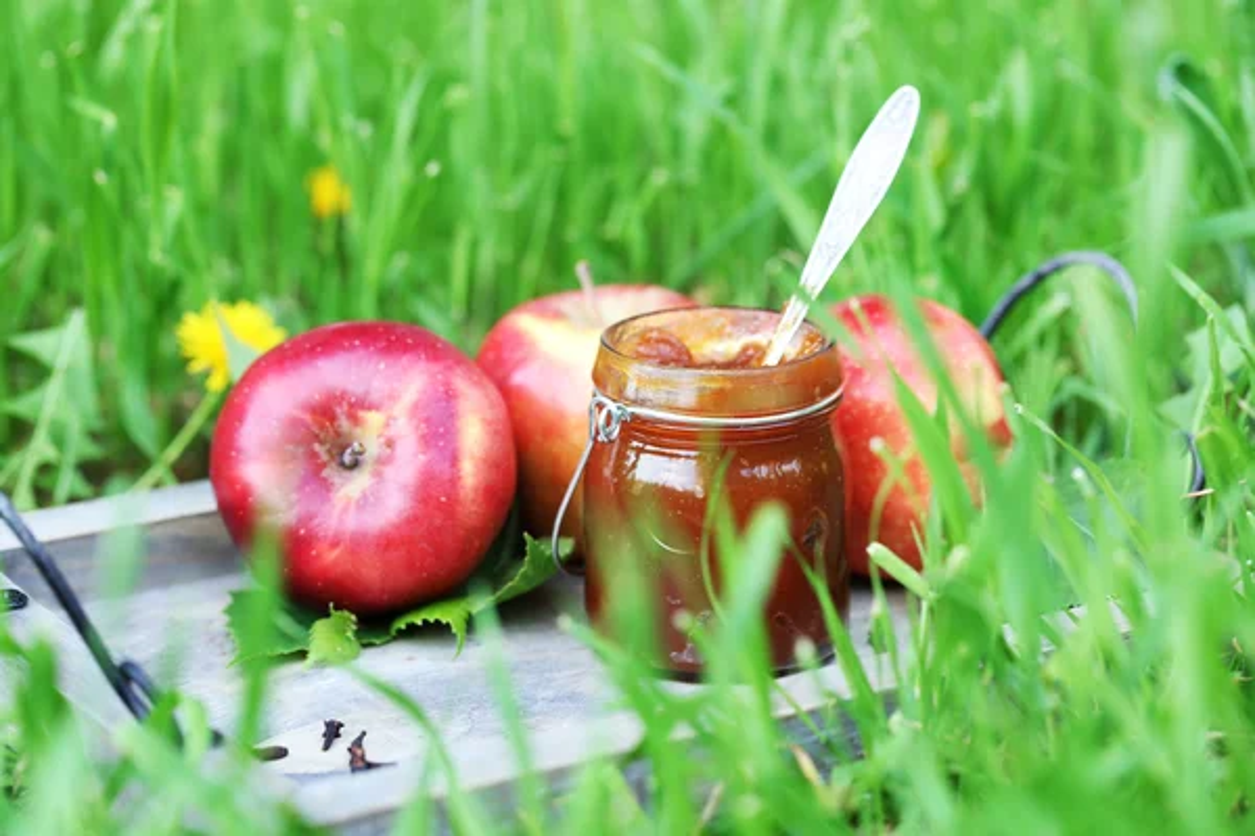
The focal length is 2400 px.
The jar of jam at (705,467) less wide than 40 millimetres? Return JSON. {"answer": false}
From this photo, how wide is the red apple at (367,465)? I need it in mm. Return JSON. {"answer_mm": 82}
